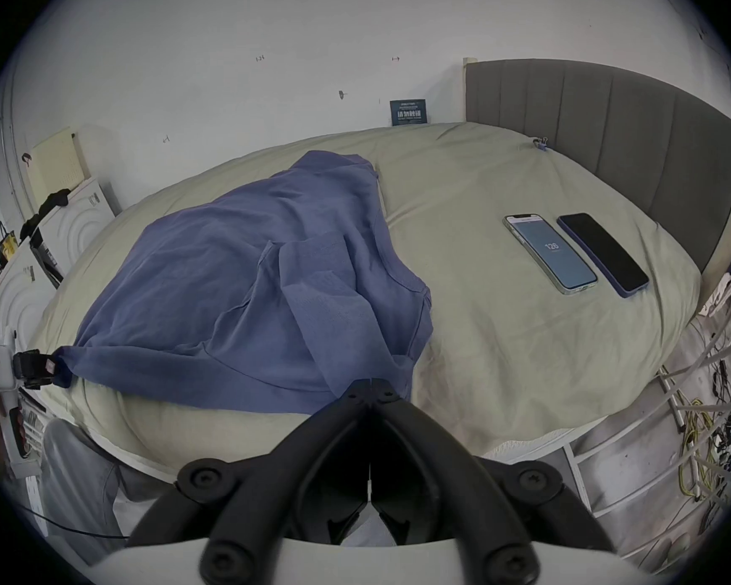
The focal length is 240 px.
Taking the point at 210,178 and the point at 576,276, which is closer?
the point at 576,276

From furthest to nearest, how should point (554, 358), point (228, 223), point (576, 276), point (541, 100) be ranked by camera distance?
point (541, 100)
point (228, 223)
point (576, 276)
point (554, 358)

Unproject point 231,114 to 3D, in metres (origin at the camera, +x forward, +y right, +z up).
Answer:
(0.823, -0.660, 0.849)

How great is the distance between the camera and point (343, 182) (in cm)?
38.4

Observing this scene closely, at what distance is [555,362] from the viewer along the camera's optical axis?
0.505 feet

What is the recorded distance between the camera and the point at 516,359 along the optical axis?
16.5cm

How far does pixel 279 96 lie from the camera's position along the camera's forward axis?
808mm

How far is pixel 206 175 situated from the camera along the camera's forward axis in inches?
31.12

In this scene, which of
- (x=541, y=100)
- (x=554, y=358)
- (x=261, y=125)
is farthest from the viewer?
(x=261, y=125)

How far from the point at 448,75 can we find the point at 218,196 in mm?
1142

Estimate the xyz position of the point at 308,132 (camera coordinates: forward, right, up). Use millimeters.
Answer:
(956, -279, 763)

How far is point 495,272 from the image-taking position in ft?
0.759

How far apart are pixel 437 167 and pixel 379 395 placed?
1.488ft

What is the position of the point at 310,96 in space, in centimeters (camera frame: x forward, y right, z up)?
(83.3, -26.1, 89.6)

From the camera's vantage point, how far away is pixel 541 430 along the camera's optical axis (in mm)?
123

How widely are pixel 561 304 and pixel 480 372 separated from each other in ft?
0.406

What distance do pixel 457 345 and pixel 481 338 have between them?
0.075ft

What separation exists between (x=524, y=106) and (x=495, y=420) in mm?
831

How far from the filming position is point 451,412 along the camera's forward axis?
5.90 inches

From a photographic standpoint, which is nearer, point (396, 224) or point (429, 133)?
point (396, 224)

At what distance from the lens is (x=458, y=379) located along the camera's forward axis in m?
0.165

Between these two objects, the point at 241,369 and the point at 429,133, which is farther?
the point at 429,133
